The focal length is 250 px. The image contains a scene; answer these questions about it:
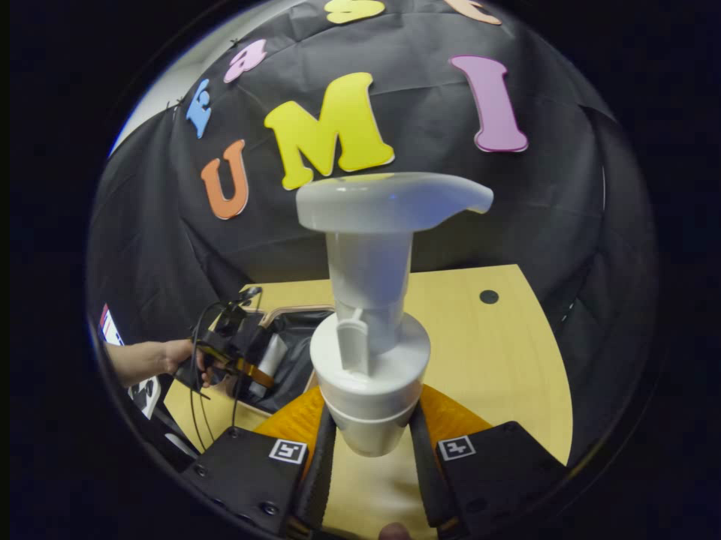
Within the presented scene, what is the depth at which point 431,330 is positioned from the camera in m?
0.550

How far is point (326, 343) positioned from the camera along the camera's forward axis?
0.090m

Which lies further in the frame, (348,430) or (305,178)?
(305,178)

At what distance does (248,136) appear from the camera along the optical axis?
651mm

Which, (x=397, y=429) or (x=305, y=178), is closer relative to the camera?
(x=397, y=429)

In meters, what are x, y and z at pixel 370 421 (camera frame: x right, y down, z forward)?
(0.004, 0.072, 0.085)

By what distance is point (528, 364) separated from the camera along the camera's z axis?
376 millimetres

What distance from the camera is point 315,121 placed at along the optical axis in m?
0.581

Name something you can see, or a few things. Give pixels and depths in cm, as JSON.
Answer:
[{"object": "white pump bottle", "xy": [371, 375], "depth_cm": 7.7}, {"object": "wooden desk", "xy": [490, 361], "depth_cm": 42.1}]

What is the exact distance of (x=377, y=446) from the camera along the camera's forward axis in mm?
106

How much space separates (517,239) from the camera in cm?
64.8

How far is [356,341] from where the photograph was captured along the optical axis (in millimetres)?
72

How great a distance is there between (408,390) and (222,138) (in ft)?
3.228

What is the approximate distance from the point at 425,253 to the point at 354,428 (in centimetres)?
71.4

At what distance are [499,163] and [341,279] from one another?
0.691 m

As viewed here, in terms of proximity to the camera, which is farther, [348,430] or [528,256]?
[528,256]

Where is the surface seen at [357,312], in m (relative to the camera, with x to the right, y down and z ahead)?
(-0.001, 0.014, 0.071)

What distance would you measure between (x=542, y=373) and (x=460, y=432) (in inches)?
17.33
